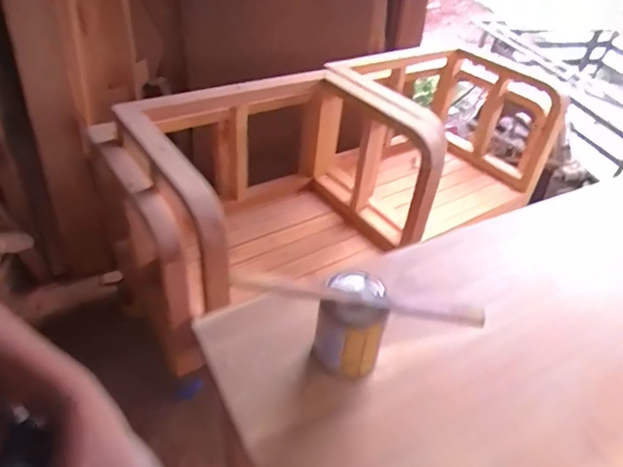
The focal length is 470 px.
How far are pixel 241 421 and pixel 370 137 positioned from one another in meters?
1.184

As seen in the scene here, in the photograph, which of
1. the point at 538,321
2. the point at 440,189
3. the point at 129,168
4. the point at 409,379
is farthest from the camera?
the point at 440,189

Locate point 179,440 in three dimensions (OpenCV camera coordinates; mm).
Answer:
(-386, 607, 1380)

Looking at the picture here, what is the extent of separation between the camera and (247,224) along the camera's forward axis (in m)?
1.744

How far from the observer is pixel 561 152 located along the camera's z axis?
83.90 inches

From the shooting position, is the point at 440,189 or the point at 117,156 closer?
the point at 117,156

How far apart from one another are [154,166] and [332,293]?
735 mm

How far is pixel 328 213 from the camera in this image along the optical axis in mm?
1792

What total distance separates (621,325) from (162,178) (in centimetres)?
105.9

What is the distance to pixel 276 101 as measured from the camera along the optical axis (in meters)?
1.759

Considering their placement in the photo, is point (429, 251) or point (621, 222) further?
point (621, 222)

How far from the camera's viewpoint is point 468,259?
97.6 centimetres

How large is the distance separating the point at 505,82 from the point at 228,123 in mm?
1225

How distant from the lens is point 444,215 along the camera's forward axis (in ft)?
6.290

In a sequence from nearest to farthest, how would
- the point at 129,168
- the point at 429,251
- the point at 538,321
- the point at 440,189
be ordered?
1. the point at 538,321
2. the point at 429,251
3. the point at 129,168
4. the point at 440,189

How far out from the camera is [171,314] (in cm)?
128.4

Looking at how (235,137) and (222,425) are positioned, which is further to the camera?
(235,137)

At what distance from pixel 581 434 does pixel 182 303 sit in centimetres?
94.6

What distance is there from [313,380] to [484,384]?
0.892 ft

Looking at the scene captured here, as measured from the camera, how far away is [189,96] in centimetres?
145.6

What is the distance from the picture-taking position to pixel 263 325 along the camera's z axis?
783 millimetres

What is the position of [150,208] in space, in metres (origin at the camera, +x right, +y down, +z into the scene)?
(-0.425, -0.066, 1.247)

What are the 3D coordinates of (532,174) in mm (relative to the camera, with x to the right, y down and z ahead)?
(942, -250, 2002)
